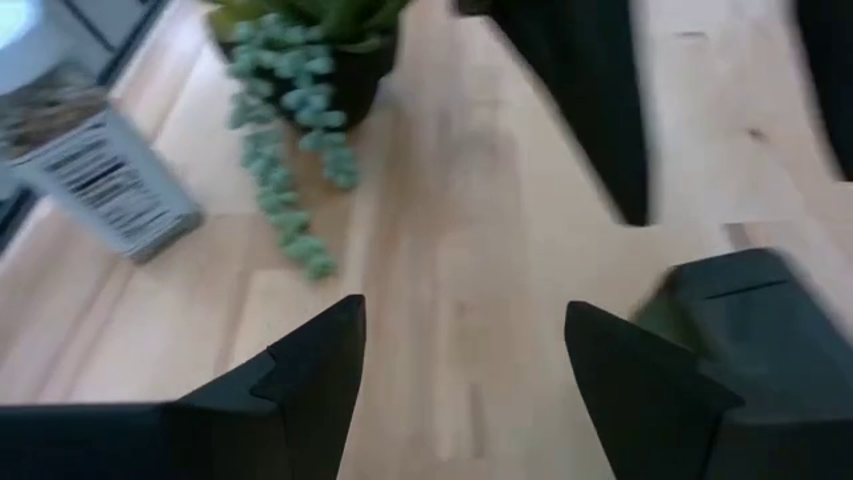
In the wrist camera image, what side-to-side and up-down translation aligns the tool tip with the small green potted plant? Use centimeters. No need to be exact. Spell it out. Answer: six centimetres left, seven centimetres up
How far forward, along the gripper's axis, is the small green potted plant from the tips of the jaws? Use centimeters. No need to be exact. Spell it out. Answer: twelve centimetres
